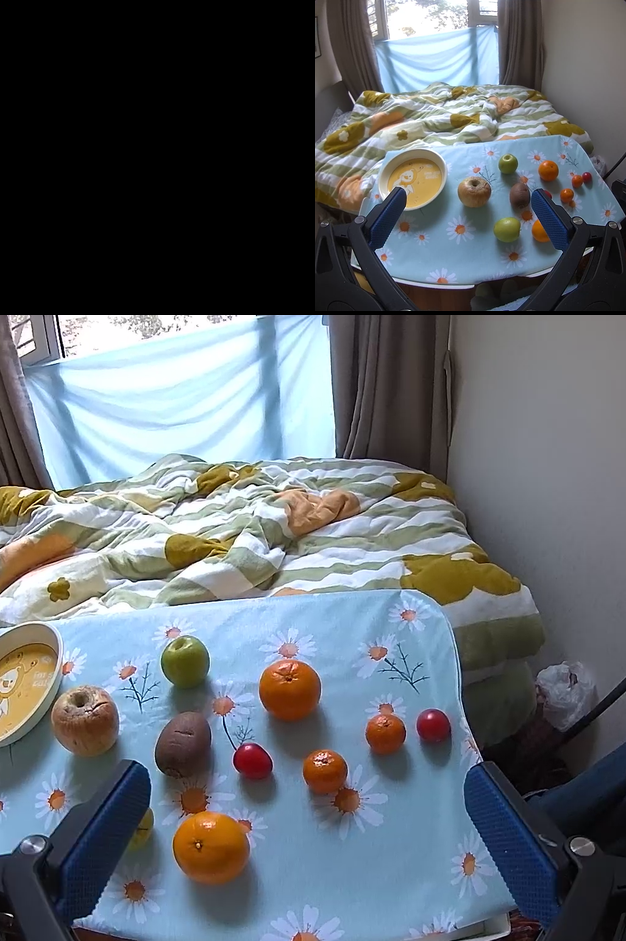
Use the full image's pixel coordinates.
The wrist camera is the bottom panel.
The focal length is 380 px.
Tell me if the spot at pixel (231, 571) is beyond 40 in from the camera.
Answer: no
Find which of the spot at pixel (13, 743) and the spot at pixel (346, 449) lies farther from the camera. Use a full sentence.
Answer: Of the spot at pixel (13, 743) and the spot at pixel (346, 449), the more remote from the camera is the spot at pixel (346, 449).
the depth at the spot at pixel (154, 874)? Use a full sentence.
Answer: From the lens, the spot at pixel (154, 874) is about 9.5 in away.
